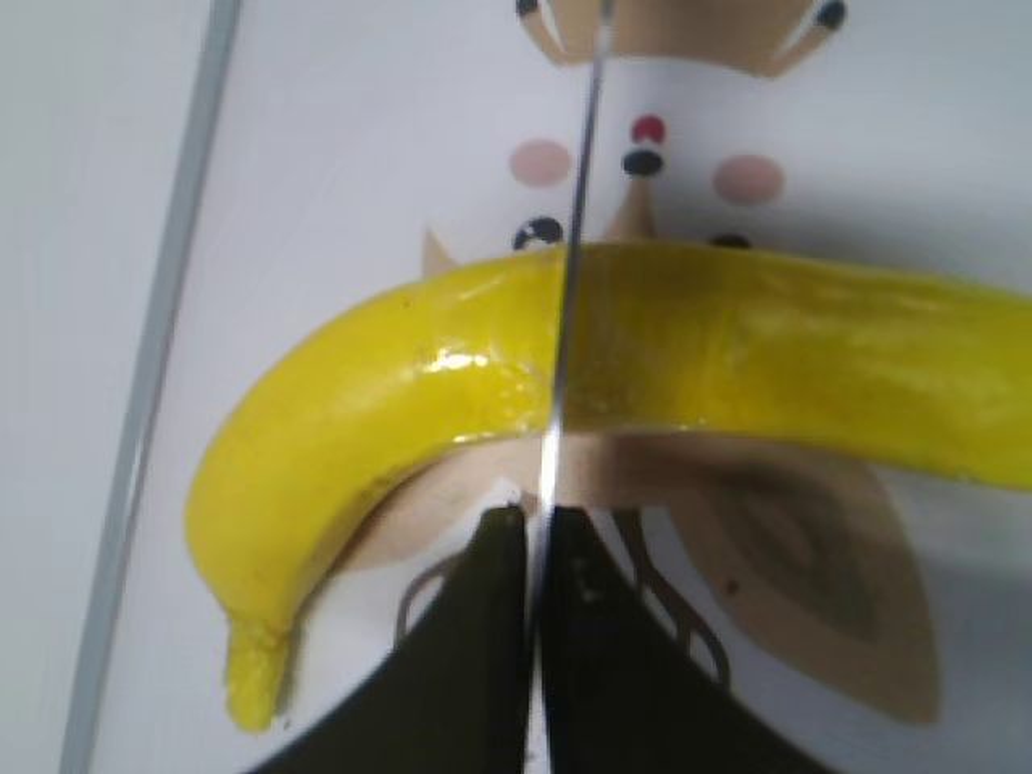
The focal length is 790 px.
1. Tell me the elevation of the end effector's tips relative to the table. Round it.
Roughly 4cm
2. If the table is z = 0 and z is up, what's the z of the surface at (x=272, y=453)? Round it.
Roughly 3cm
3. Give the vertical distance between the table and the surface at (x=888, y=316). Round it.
Roughly 3cm
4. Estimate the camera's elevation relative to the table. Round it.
Roughly 16cm
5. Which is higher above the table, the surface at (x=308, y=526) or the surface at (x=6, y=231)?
The surface at (x=308, y=526)
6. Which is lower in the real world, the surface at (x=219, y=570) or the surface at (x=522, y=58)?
The surface at (x=522, y=58)
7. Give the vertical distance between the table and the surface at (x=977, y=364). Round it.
Roughly 3cm
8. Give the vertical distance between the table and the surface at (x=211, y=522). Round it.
Roughly 3cm
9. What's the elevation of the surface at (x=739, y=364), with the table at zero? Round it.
Roughly 3cm
